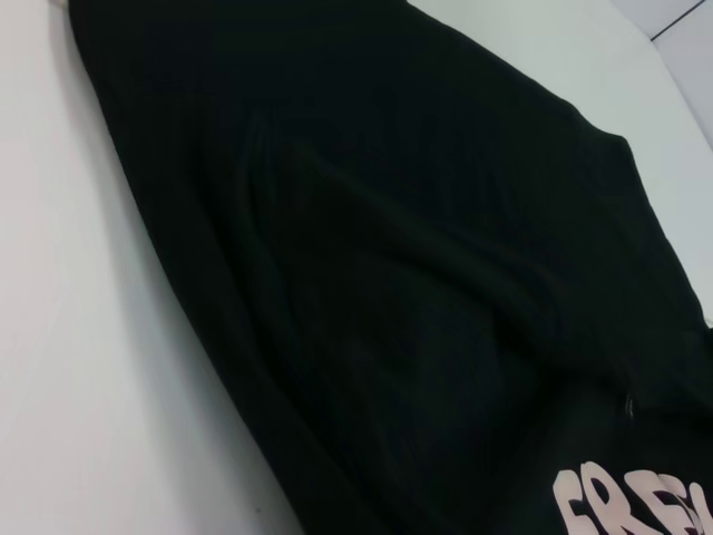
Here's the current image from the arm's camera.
Input: How much distance separates the camera from the surface at x=255, y=32?
(A) 32.8 cm
(B) 50.7 cm
Output: A
Input: depth of the surface at x=296, y=125
(A) 31.6 cm
(B) 16.7 cm
Output: A
Input: What's the straight distance from the surface at x=196, y=392 over to the surface at x=103, y=260?
(A) 9.4 cm
(B) 5.1 cm
Output: B
Input: Now find how far the surface at x=647, y=182 is from the surface at x=296, y=125.
(A) 27.5 cm
(B) 9.7 cm
(C) 46.4 cm
(D) 16.3 cm
Output: C
Input: How far back from the lens is the surface at x=374, y=285?
(A) 120.6 cm
(B) 28.9 cm
(C) 59.0 cm
Output: B
Input: Figure out whether the surface at x=196, y=392 or the surface at x=647, y=182 is nearer the camera.
(A) the surface at x=647, y=182
(B) the surface at x=196, y=392
Output: B
Input: please estimate depth for the surface at x=103, y=260
(A) 21.4 cm
(B) 11.0 cm
Output: A
Input: Find the real distance, not the image one, between the surface at x=255, y=32 and the surface at x=374, y=285.
(A) 13.9 cm
(B) 27.5 cm
(C) 7.0 cm
Output: A
